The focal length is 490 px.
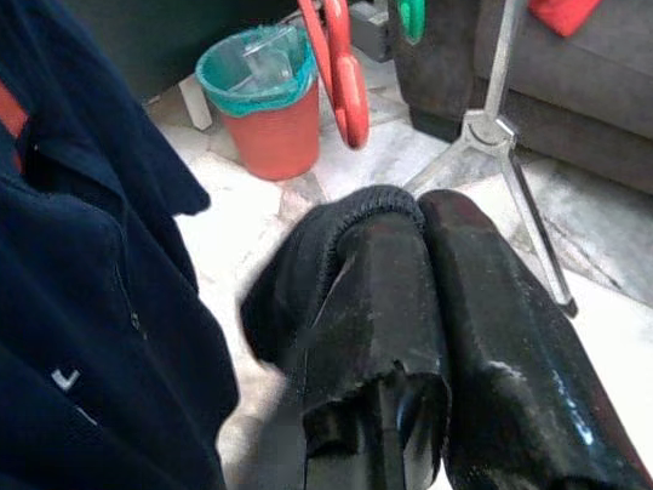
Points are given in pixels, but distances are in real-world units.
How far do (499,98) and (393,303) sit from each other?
703 millimetres

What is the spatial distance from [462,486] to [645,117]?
0.884 metres

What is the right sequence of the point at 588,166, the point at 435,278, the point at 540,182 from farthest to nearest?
the point at 540,182, the point at 588,166, the point at 435,278

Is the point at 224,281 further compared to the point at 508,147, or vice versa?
the point at 224,281

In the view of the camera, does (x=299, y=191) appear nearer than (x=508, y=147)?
No

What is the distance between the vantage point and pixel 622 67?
2.464ft

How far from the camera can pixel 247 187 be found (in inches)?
45.51

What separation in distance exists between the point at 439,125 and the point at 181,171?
2.553ft

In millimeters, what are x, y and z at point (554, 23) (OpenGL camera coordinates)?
(355, 344, -744)

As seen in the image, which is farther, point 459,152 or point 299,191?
point 299,191

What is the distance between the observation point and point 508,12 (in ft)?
2.014

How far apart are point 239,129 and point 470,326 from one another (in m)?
1.015

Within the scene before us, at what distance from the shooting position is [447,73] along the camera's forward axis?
949mm

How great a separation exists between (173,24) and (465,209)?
98.6 cm

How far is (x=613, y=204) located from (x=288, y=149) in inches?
28.33

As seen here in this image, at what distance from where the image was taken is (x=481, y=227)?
0.079 meters

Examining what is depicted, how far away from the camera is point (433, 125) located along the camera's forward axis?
1.080 metres

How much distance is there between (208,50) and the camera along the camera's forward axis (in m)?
1.000

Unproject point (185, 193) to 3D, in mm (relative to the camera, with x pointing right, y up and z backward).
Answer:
(-122, 44, -427)

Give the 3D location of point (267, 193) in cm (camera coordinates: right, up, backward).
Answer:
(-13.8, 11.8, -113.8)

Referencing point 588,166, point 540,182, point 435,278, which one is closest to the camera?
point 435,278

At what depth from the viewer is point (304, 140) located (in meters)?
1.066

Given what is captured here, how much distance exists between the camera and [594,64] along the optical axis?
2.516ft
